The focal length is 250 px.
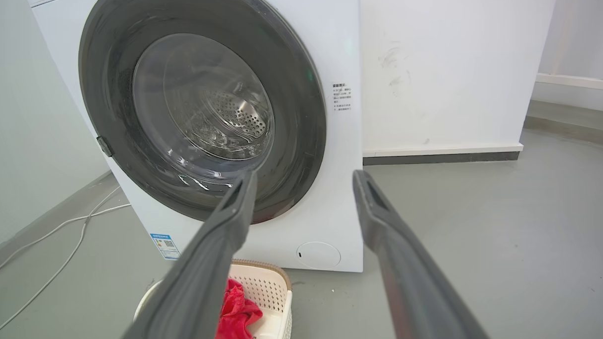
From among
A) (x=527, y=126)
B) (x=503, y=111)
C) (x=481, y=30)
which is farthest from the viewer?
(x=527, y=126)

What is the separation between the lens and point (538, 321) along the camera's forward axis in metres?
0.518

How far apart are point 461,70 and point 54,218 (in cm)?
182.3

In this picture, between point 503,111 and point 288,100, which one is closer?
point 288,100

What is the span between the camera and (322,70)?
39.8 cm

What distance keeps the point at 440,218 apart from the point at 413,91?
0.485 meters

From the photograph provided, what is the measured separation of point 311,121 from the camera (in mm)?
400

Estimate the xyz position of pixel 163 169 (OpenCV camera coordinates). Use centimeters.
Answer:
(-32.1, -0.1, 56.0)

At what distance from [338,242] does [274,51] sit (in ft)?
1.483

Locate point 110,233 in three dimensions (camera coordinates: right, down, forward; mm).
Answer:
(-788, 265, 985)

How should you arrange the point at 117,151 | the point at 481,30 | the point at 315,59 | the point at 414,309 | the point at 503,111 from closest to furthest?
the point at 414,309
the point at 315,59
the point at 117,151
the point at 481,30
the point at 503,111

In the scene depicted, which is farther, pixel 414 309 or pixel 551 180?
pixel 551 180

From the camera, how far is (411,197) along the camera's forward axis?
0.925 metres

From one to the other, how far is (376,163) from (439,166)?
0.866ft

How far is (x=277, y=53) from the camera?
358mm

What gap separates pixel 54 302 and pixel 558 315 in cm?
136.3

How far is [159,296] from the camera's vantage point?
0.061m

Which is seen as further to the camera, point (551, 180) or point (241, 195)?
point (551, 180)

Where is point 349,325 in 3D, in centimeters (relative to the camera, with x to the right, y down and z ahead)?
(11.2, 36.7, 57.7)

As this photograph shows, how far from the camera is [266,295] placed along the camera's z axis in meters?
0.603

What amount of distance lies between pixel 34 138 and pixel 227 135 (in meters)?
1.042

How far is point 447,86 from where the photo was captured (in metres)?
0.916

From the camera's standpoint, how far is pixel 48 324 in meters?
0.662
